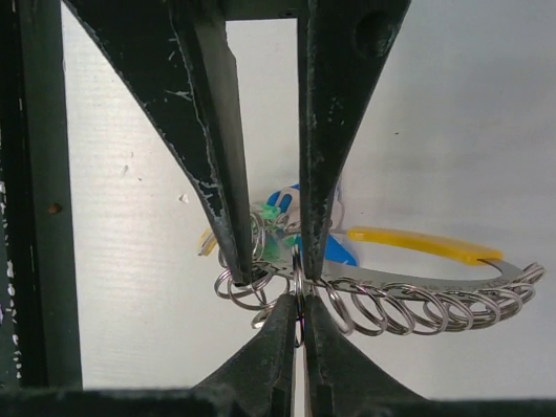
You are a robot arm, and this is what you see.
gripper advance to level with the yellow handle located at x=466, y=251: 9.7 centimetres
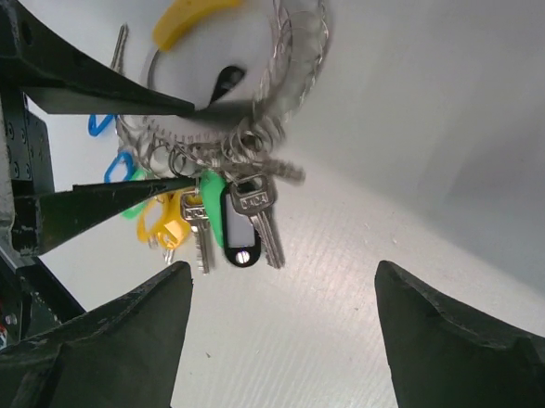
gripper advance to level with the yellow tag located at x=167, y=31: 16.6 centimetres
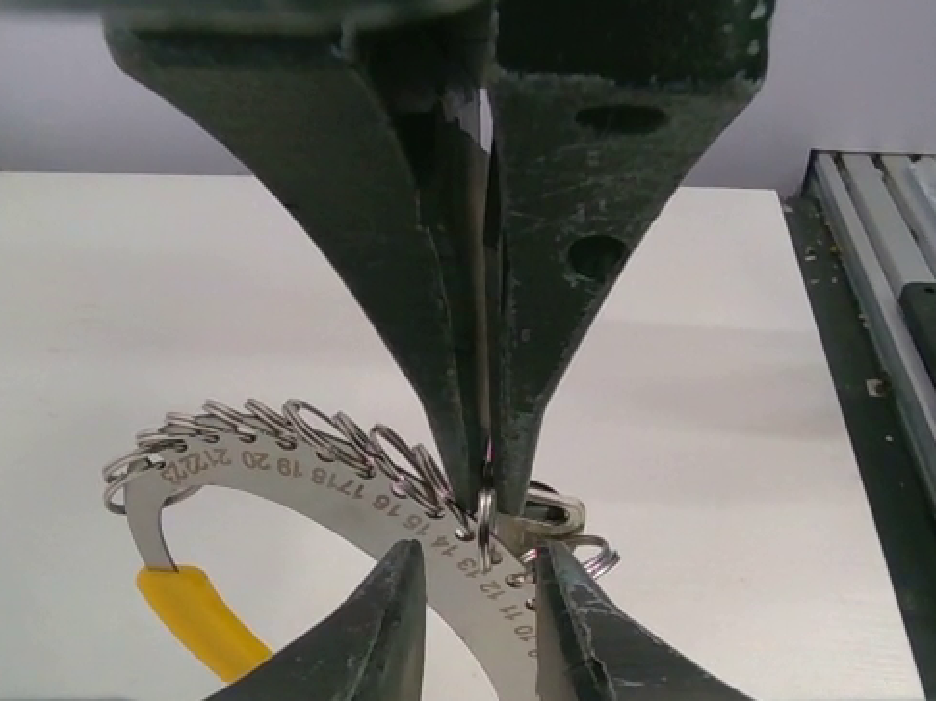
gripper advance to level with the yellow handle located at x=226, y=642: 1.3 centimetres
